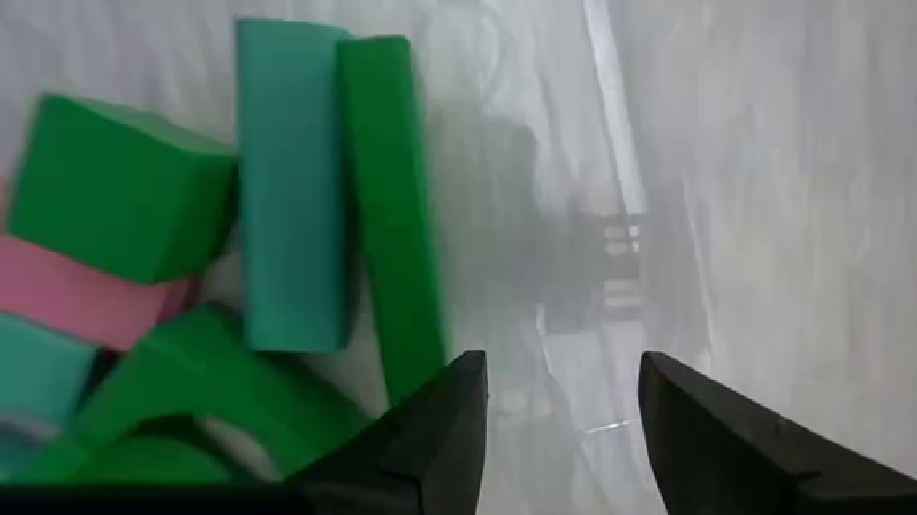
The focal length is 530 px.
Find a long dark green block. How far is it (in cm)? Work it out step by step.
Pixel: (386, 204)
Edges: (358, 223), (427, 216)
Span in the image = √((427 - 358)² + (223 - 216)²) = 69 px
Actual span ≈ 1.5 cm
Depth = focal length × actual span / span in the image = 530 × 1.5 / 69 = 11.5 cm
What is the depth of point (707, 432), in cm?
7.8
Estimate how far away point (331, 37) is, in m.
0.112
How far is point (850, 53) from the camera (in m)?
0.138
